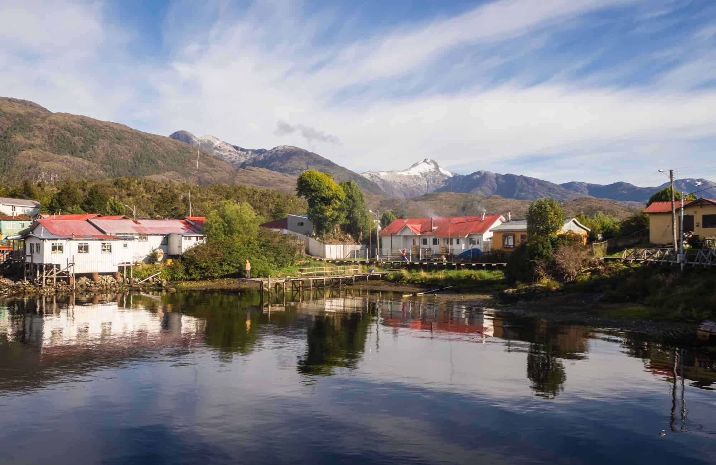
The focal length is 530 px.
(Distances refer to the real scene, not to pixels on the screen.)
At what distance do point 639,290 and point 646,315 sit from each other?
14.1ft

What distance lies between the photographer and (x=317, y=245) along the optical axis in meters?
73.5

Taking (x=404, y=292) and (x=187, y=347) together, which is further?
(x=404, y=292)

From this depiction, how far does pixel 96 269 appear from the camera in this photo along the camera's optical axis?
182 ft

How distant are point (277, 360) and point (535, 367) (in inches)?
482

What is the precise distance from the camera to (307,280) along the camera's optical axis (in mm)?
63781

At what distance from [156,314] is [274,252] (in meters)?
25.6

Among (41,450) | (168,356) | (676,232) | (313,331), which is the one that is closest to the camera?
(41,450)

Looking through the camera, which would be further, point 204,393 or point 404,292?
point 404,292

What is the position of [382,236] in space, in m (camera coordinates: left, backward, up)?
(-3.70, -78.56, -0.61)

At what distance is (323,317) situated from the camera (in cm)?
3988

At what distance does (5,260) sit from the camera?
6131 centimetres

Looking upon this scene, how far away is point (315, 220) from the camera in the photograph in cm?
7981

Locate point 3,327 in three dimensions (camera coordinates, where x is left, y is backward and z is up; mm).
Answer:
(22078, -32906, -5896)

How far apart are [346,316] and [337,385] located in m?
18.4

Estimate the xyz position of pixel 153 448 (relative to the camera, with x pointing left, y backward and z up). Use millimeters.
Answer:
(6062, -15633, -6380)

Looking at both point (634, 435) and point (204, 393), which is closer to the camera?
point (634, 435)

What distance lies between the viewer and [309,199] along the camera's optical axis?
3118 inches

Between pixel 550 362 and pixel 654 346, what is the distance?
687 cm

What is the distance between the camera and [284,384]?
71.3 ft

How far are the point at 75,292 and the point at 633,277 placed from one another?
1947 inches

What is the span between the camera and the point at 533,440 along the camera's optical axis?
1641 cm

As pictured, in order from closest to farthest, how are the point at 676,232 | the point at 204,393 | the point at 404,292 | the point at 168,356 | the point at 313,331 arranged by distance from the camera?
the point at 204,393, the point at 168,356, the point at 313,331, the point at 676,232, the point at 404,292
